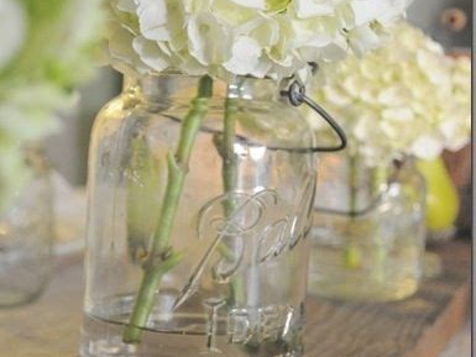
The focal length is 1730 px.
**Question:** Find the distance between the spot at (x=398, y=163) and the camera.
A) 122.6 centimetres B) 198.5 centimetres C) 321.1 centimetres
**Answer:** A) 122.6 centimetres

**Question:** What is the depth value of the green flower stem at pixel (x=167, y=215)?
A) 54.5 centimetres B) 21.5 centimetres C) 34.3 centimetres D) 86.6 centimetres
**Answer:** D) 86.6 centimetres

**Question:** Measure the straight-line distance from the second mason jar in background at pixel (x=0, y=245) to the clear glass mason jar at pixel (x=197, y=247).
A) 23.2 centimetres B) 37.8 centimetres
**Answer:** B) 37.8 centimetres

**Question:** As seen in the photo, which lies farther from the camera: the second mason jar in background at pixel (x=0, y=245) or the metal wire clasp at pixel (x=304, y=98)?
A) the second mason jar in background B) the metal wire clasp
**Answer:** A) the second mason jar in background

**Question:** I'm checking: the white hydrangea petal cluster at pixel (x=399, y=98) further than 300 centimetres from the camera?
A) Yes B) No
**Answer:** B) No

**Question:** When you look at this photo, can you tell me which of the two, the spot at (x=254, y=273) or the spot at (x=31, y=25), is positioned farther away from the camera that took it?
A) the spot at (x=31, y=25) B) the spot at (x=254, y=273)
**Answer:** B) the spot at (x=254, y=273)

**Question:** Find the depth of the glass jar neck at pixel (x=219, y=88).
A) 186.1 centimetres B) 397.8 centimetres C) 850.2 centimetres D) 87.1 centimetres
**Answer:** D) 87.1 centimetres

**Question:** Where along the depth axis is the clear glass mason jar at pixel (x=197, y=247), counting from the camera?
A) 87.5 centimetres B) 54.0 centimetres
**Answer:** A) 87.5 centimetres

